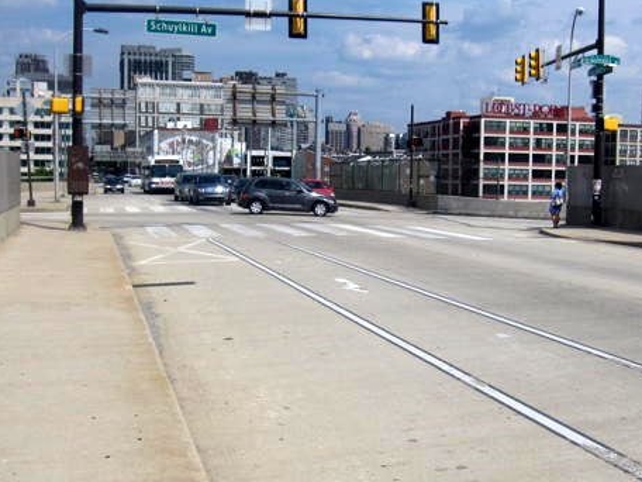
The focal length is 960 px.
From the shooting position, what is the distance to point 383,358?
33.5 feet

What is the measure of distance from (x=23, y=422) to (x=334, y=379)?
3037 millimetres

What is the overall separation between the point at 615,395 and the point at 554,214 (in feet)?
92.2

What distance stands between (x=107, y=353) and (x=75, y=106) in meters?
18.9

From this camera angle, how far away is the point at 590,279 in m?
17.5

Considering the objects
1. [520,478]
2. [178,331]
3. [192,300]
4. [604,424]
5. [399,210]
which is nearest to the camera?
[520,478]

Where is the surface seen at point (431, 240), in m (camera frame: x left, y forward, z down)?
(-3.22, 27.82, -0.02)

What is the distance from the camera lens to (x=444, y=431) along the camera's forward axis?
7352mm

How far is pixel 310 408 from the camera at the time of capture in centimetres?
823

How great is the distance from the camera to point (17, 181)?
3032cm

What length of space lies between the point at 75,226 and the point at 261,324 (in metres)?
17.9

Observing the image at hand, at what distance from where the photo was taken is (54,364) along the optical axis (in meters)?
9.56

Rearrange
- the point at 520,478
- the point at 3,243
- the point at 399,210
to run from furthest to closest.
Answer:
the point at 399,210, the point at 3,243, the point at 520,478

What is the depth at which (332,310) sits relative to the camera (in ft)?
44.9

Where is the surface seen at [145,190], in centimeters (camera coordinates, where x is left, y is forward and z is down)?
(1369, 7624, -391)

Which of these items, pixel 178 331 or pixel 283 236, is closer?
pixel 178 331

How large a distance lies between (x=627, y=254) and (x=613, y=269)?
16.4ft

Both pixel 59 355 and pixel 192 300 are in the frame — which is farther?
pixel 192 300

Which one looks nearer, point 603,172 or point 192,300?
point 192,300

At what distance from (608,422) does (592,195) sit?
28.6 metres

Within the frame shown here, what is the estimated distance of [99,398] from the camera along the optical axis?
27.0 feet

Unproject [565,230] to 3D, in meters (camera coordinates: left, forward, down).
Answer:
(-8.44, 32.73, -0.36)

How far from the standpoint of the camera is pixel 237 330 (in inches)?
480
